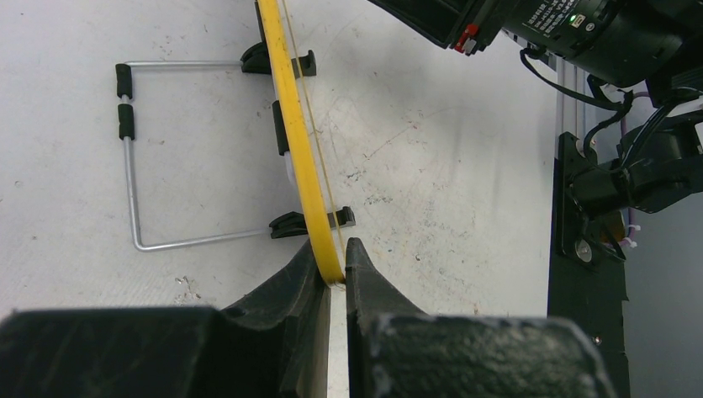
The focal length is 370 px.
camera range to the point at (253, 220) (centimetres): 29.8
deeper object, the point at (576, 61) vs the point at (419, 45): point at (419, 45)
dist the point at (638, 264) to the point at (576, 61) (centimetres): 39.6
direct distance the point at (337, 295)–the point at (253, 220) (centimetres): 9.5
farther from viewpoint the point at (638, 264) vs the point at (106, 65): point at (638, 264)
the point at (77, 223) depth estimate (centimetres): 24.4
